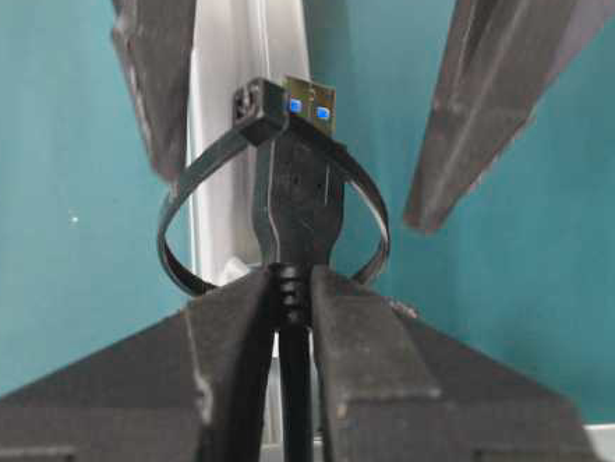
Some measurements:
What distance separates the spot at (347,18) from the spot at (60,3) in millimeters?
=> My estimate is 82 millimetres.
So how far away from us is the spot at (172,292) in this picture in millimeters?
=> Roughly 221 millimetres.
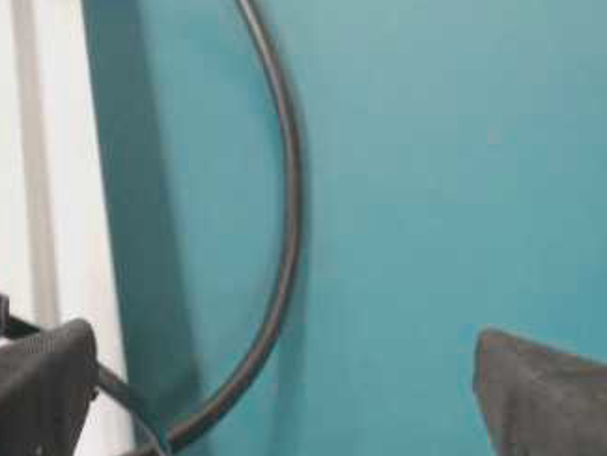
What distance separates the spot at (256,92) from the spot at (503,75) in millimeters?
=> My estimate is 82 millimetres.
So how far away from us is the spot at (557,182) in this picture in millimeters?
=> Roughly 366 millimetres.
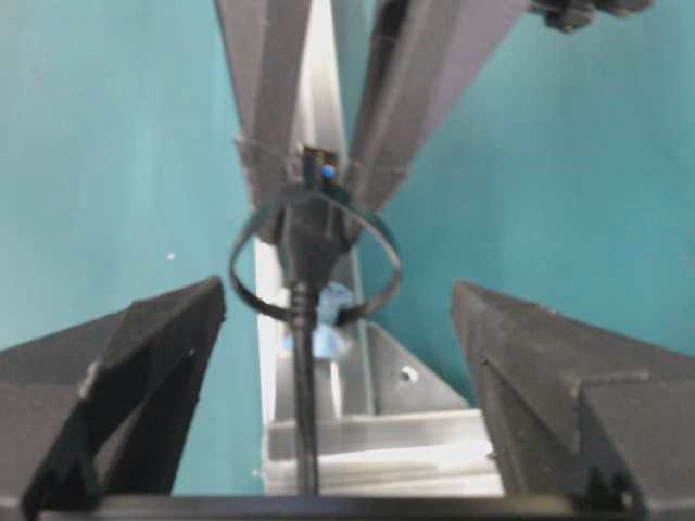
What distance separates the spot at (224,132) from the spot at (670,226) in millimeters?
=> My estimate is 176 millimetres.
So how far away from us is the spot at (443,460) in this picture in millimeters?
=> Roughly 195 millimetres.
